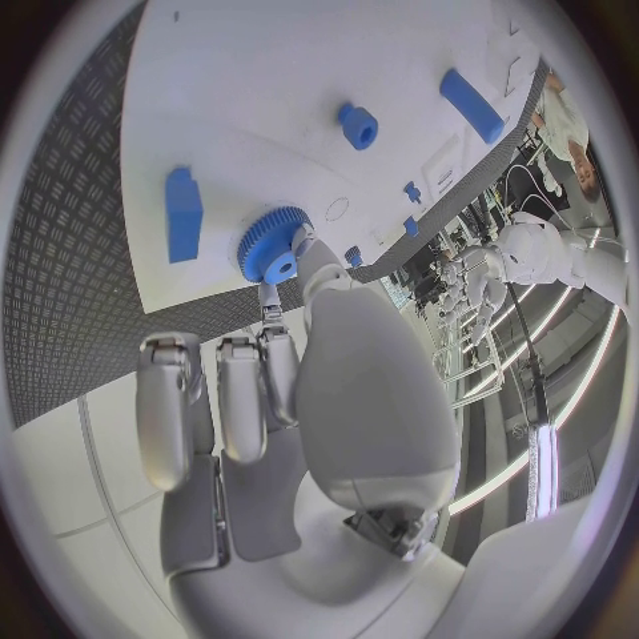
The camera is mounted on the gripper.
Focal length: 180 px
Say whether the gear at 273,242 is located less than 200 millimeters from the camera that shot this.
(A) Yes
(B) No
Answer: A
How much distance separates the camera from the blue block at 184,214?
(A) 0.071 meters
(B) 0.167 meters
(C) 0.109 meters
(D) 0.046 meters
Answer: D
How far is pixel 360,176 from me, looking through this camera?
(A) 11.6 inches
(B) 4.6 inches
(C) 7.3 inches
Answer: B
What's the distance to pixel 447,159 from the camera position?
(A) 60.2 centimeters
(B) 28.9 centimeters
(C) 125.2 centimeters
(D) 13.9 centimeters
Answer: D
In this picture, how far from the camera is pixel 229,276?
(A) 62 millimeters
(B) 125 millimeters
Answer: B
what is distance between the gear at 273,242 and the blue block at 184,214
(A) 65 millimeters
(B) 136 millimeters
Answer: A
